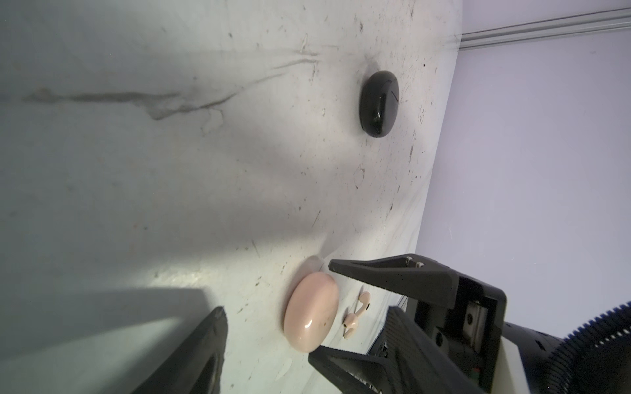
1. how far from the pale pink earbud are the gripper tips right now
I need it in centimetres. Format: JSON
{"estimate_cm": 17.3}
